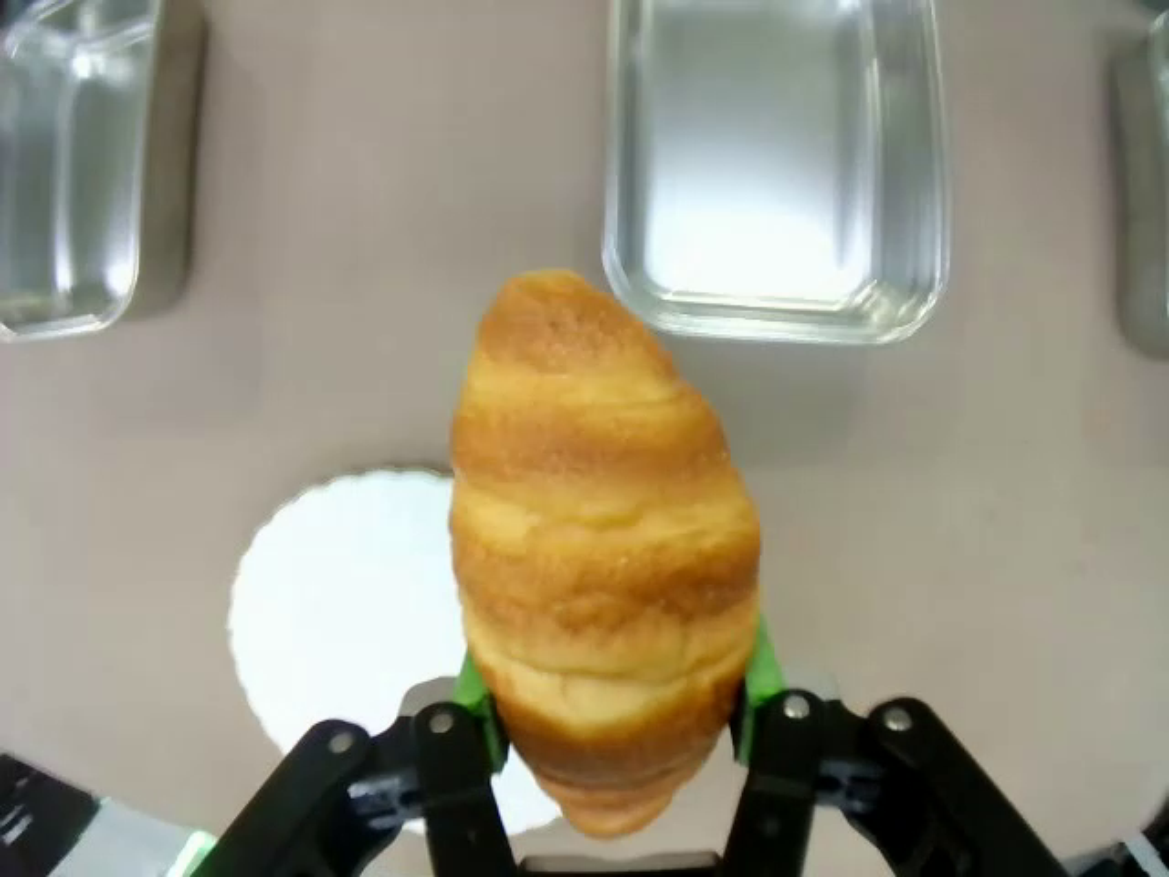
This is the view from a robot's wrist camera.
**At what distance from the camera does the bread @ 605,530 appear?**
0.10 m.

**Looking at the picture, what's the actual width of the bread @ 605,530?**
0.05 m.

